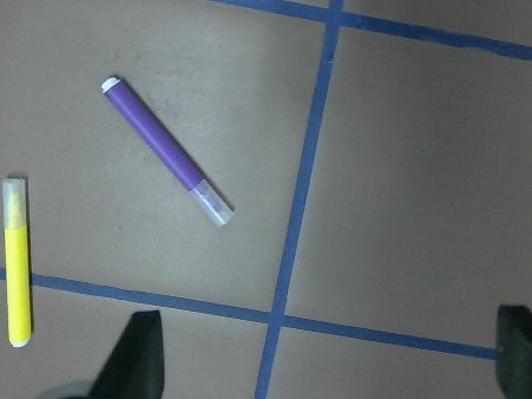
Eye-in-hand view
Q: fingertip offset to the purple pen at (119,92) in gripper frame? I need it in cm.
Left 13.0 centimetres, up 5.3 centimetres and forward 23.1 centimetres

